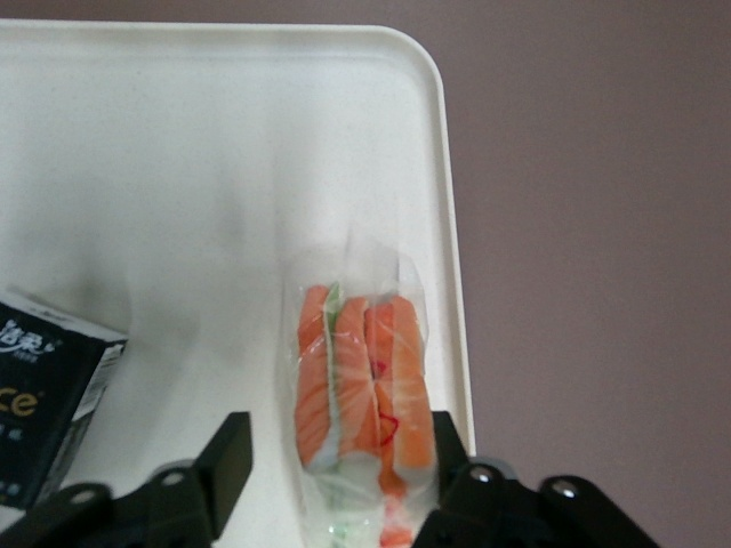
**the depth at the tray at x=440, y=171? Write numbers in words.**
two hundred thirty-one millimetres

**Depth to the surface at x=673, y=151, please. Write numbers in words.**
two hundred fifty-nine millimetres

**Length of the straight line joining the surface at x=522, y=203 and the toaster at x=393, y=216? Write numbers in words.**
not in frame

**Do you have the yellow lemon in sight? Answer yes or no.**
no

**Work out how far the small black carton at x=46, y=394 is from the surface at x=456, y=191. Write numbers in words.**
two hundred seven millimetres

**In this picture, how far from the camera is the surface at x=498, y=112? Write numbers in words.**
two hundred forty-two millimetres

